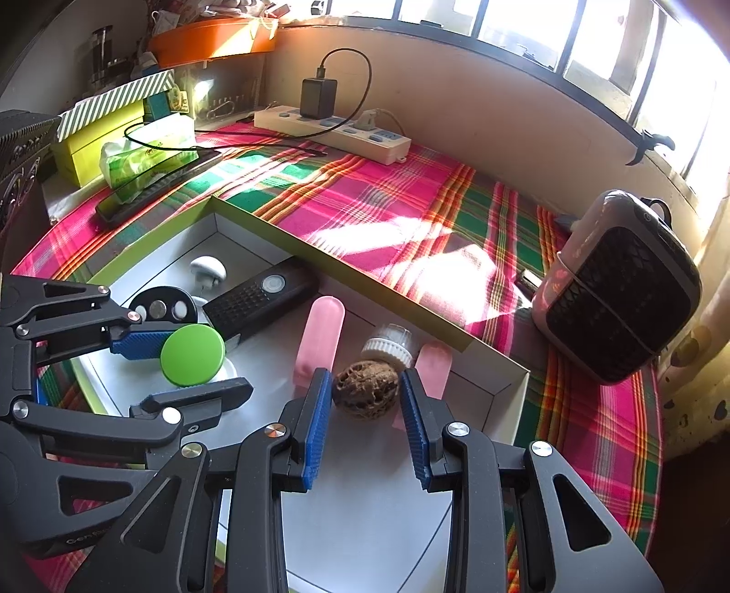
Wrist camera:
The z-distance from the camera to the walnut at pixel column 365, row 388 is 114 millimetres.
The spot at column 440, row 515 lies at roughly 107 millimetres from the camera.
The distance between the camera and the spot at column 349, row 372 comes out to 121 millimetres.
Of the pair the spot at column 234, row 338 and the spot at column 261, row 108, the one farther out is the spot at column 261, row 108.
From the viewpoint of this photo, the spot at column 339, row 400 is 118 millimetres away.
